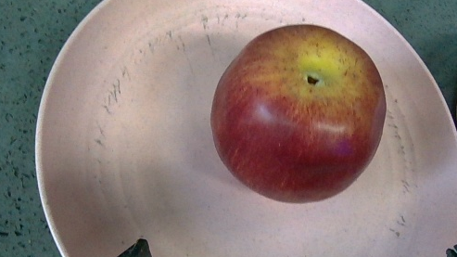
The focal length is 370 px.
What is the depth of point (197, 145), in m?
0.20
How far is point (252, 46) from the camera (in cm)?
15.6
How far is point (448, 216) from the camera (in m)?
0.21
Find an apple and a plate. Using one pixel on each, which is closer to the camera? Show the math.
Apple: at (296, 112), depth ~ 14.2 cm
Plate: at (134, 136), depth ~ 19.1 cm
Comparison: 14.2 < 19.1
Closer to the camera: apple
